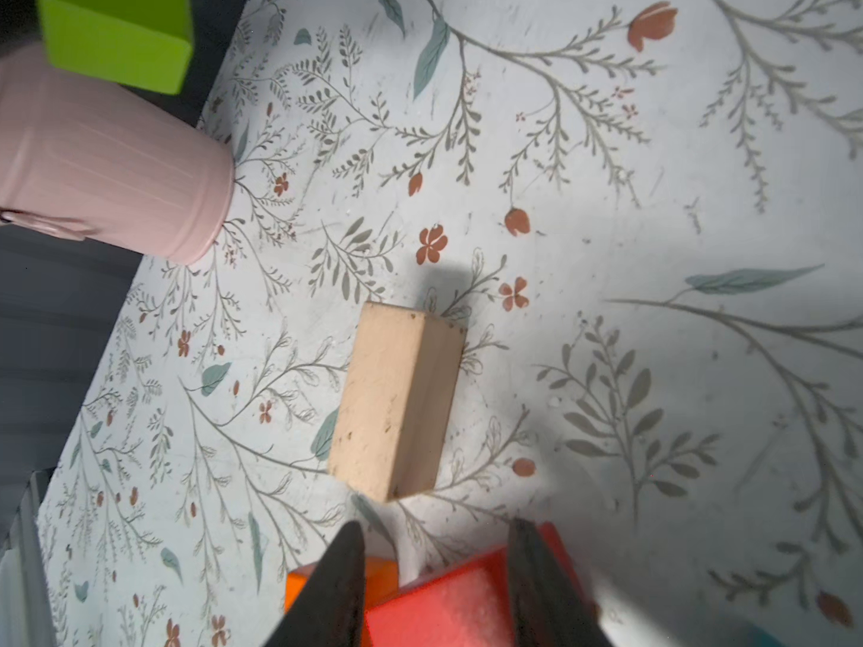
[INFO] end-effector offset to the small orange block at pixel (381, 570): Left 0.023 metres; down 0.058 metres; forward 0.032 metres.
